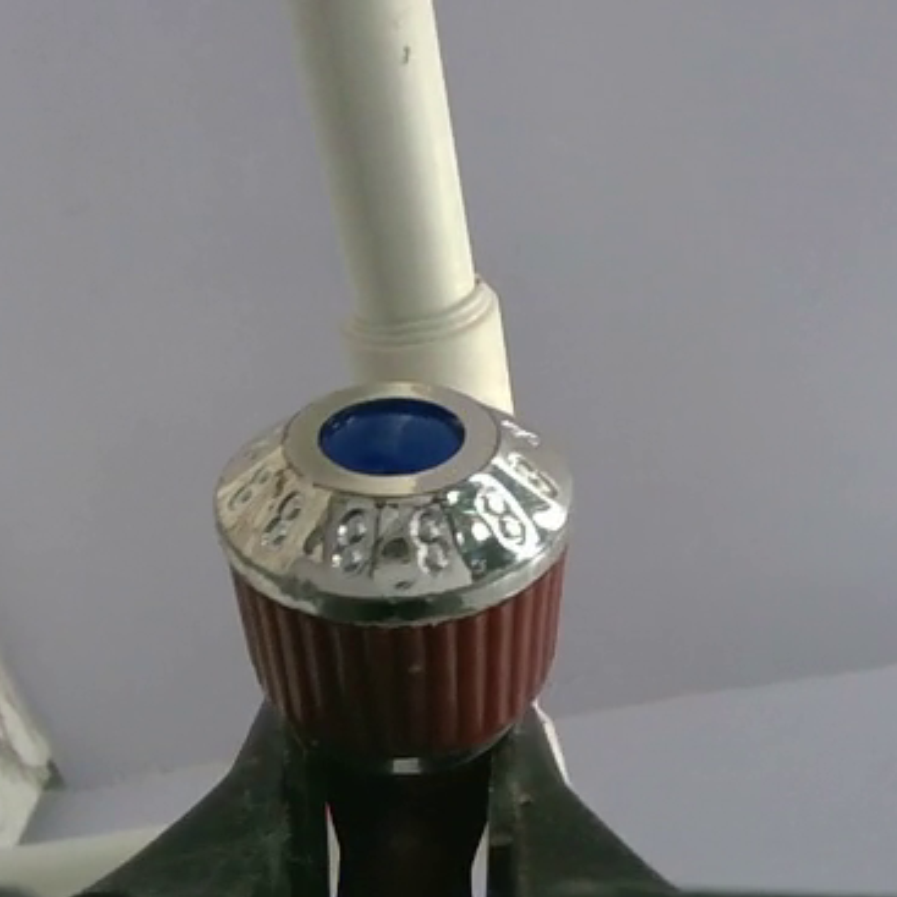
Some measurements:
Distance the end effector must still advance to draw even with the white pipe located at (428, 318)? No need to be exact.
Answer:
~7 cm
